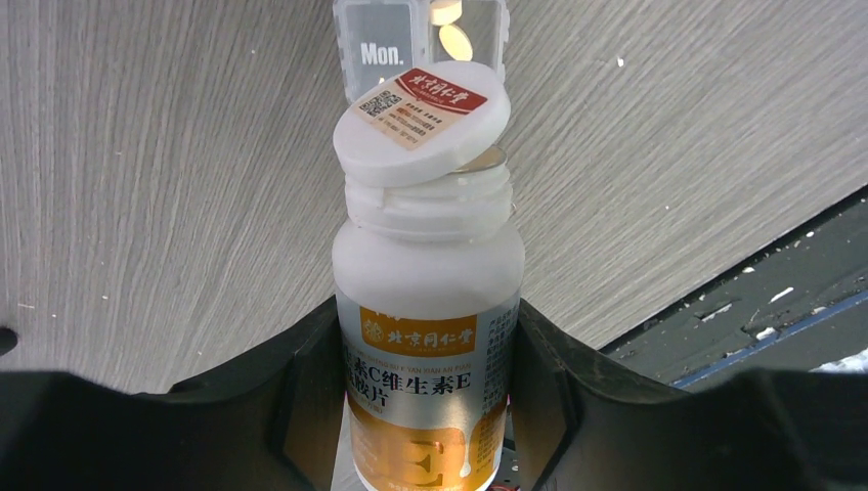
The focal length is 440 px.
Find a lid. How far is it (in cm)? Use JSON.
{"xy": [429, 118], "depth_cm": 9.1}
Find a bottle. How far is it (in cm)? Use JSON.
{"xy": [429, 246], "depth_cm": 9.4}
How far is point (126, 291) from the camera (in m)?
0.288
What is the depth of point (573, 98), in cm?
18.1
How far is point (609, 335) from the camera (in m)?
0.276
